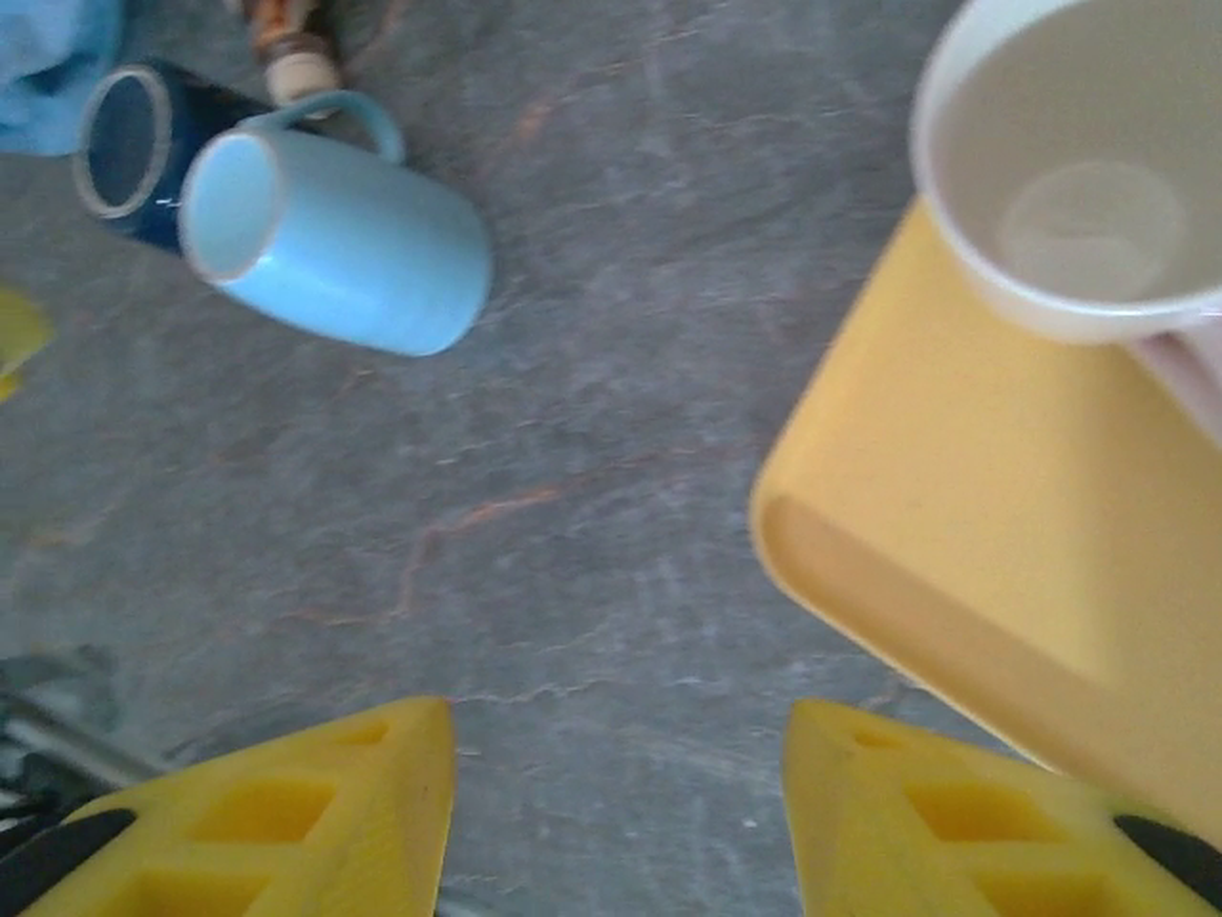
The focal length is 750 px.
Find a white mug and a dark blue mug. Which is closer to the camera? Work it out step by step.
White mug: at (1066, 125), depth ≈ 20.8 cm
Dark blue mug: at (155, 113), depth ≈ 32.7 cm
Comparison: 20.8 < 32.7
Closer: white mug
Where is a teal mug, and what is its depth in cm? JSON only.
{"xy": [316, 230], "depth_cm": 27.3}
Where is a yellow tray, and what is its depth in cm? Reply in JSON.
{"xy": [986, 497], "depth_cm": 24.4}
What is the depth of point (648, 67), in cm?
31.0
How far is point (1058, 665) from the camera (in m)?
0.233
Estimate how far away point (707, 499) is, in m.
0.293
